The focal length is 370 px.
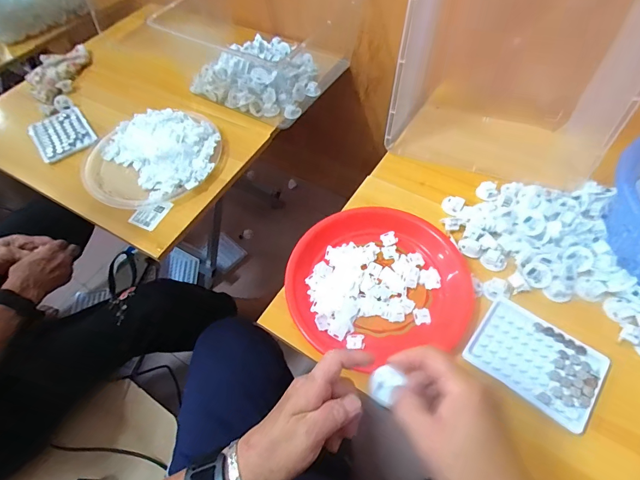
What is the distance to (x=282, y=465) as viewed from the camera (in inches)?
11.20

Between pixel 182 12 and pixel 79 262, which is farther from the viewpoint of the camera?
pixel 79 262

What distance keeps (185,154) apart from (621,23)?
0.66m

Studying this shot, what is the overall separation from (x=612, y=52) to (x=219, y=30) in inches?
30.82

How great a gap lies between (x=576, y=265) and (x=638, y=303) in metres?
0.07

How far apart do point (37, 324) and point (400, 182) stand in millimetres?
592

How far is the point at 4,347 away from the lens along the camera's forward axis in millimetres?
486

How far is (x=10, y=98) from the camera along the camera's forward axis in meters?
0.81

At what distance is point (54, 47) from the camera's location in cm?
115.8

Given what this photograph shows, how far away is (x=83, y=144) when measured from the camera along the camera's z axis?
69.2 centimetres

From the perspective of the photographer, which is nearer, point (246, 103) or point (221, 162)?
point (221, 162)

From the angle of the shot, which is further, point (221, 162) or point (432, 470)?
point (221, 162)

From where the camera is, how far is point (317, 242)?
1.703 ft

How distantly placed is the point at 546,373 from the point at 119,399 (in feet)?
2.09

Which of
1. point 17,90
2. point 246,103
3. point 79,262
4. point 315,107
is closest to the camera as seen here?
point 246,103

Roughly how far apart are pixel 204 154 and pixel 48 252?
30.8 cm

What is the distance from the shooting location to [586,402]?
0.39m

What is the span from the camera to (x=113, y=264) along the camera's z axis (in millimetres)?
1059

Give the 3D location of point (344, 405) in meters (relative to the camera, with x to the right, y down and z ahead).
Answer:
(0.020, 0.141, 0.315)

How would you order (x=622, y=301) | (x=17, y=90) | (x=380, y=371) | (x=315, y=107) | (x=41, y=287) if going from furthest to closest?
(x=315, y=107)
(x=17, y=90)
(x=41, y=287)
(x=622, y=301)
(x=380, y=371)

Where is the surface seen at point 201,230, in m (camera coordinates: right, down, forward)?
(-0.312, -0.025, 0.954)

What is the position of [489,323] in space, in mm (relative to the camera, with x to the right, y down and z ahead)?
(206, 101, 452)

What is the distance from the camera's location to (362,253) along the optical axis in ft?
1.70
